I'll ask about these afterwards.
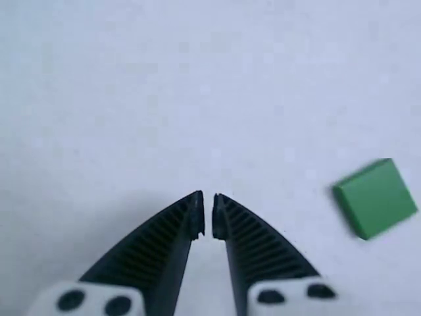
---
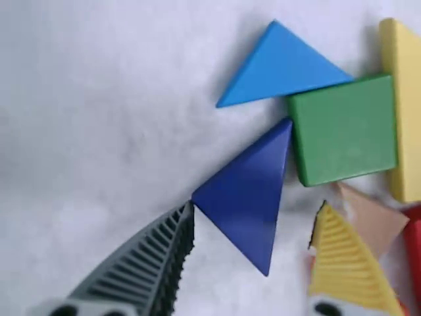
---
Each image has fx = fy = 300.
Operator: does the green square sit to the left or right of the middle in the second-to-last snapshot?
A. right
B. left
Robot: A
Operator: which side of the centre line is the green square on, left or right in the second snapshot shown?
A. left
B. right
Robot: B
